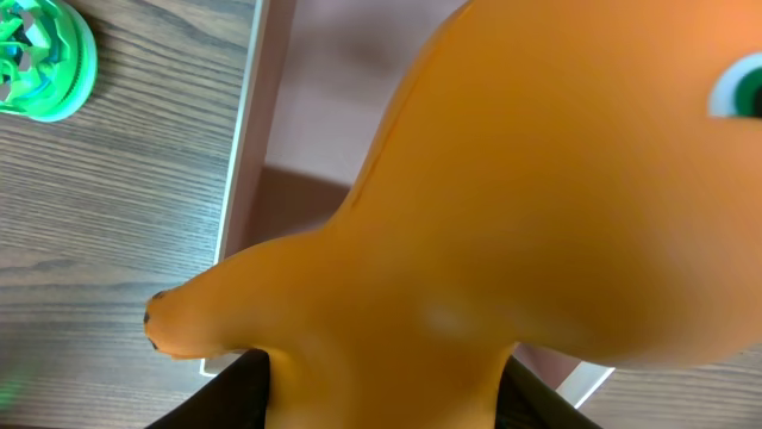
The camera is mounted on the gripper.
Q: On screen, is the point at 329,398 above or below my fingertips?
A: The point at 329,398 appears below the fingertips in the photo.
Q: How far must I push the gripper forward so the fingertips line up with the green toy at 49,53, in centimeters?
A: Approximately 9.0cm.
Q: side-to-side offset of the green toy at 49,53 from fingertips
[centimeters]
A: My estimate is 12.9cm left.
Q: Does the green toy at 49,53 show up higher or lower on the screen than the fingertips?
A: The green toy at 49,53 is higher in the image.
